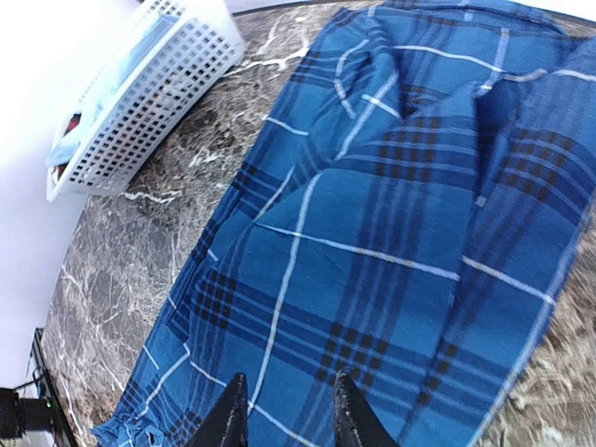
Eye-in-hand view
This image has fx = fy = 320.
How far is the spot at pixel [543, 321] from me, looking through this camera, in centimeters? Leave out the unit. 13.0
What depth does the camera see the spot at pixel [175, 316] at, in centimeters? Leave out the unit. 26.5
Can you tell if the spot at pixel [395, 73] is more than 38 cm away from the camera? nope
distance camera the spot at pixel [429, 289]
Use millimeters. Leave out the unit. 155
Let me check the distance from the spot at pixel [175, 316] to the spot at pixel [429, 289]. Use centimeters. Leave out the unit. 21.3
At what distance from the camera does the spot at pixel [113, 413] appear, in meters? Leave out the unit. 0.304
